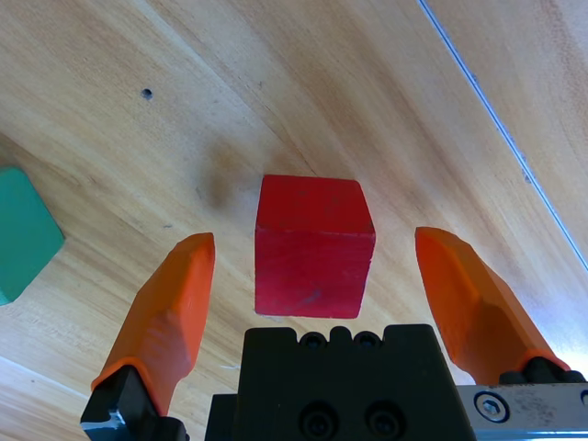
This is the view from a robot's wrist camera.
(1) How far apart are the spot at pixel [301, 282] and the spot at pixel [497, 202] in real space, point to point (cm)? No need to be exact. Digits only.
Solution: 10
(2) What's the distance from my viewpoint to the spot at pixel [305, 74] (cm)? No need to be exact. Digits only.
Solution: 13
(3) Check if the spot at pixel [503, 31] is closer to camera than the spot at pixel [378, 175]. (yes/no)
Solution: Yes.
